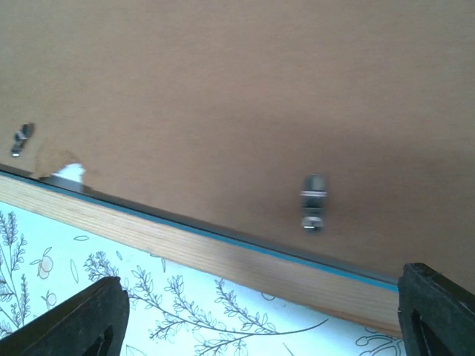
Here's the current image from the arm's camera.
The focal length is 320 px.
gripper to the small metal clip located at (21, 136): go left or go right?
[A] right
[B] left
B

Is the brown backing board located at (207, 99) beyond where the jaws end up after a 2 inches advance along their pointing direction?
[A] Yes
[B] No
A

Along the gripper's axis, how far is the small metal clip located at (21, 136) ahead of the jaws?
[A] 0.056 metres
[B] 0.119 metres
B

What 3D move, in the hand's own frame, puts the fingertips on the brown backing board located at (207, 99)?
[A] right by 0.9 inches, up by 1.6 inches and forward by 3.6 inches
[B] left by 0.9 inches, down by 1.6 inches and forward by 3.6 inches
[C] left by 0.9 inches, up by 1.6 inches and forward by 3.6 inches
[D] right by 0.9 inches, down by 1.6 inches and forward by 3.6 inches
C

